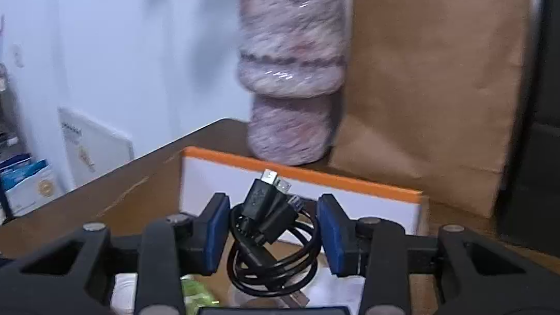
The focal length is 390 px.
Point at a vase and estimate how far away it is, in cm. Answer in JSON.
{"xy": [291, 14], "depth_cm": 40.6}
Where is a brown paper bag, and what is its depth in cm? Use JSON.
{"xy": [438, 40], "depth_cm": 37.7}
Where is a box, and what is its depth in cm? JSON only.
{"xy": [33, 192], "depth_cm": 121.0}
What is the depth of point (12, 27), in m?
1.262
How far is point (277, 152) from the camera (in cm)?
48.1
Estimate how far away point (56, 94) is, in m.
1.116
